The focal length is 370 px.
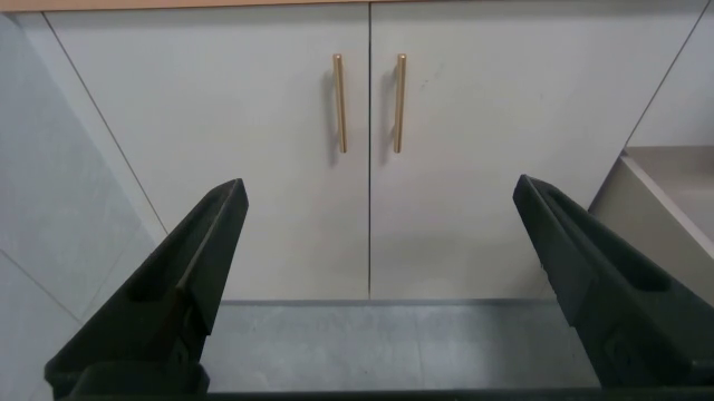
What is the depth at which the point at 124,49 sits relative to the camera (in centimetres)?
45.5

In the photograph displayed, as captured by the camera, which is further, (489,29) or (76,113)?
(76,113)

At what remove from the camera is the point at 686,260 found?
468 mm

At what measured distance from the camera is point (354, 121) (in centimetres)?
52.7

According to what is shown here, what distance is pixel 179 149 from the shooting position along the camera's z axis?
56.1 centimetres

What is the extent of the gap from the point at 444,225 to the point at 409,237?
0.071 m

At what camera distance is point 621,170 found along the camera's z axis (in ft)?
1.923

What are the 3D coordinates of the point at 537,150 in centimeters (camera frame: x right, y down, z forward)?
(28.8, -8.4, 56.1)

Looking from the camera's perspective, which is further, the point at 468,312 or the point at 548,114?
the point at 468,312

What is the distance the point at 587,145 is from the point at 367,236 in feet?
1.310

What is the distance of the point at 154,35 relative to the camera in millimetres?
443

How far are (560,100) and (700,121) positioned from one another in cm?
22.4

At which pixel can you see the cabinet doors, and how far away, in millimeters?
[368,156], 570 millimeters

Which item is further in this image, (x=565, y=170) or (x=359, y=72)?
(x=565, y=170)

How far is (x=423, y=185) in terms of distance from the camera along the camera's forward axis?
0.613m

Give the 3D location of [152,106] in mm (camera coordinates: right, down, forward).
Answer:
(-283, -139, 509)

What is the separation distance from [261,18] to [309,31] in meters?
0.058

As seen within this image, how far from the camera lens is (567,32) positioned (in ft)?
1.434
